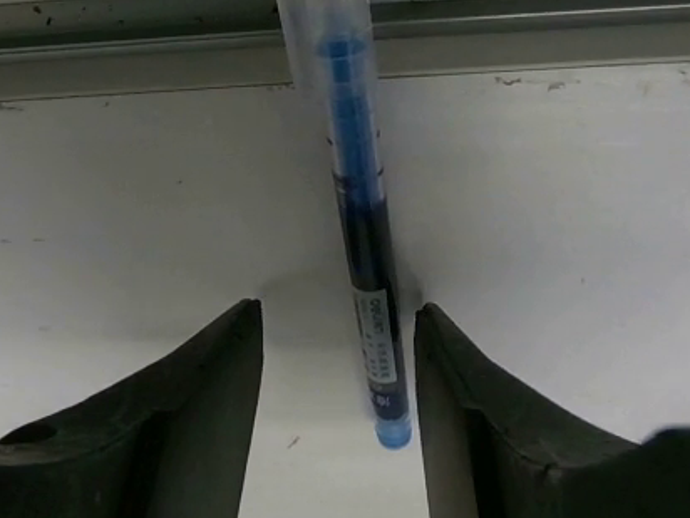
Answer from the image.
Q1. Not the pixel distance, the real one: how far is the point at (593, 148) from the point at (94, 176)? Roughly is fine.
A1. They're about 0.10 metres apart.

Q2. Compute the depth of the point at (293, 119) in camera coordinates. Roughly is fine.
A2. Roughly 0.12 metres.

Q3. Would the point at (643, 228) be farther from the viewpoint than the point at (540, 429)? True or false?
A3. True

Q4. What's the distance between the point at (540, 429) and the point at (643, 228)? Roughly is fine.
A4. Somewhere around 0.07 metres.

Q5. What distance is the point at (277, 503) from the camera at? Roughly is fine.
A5. Close to 0.21 metres.

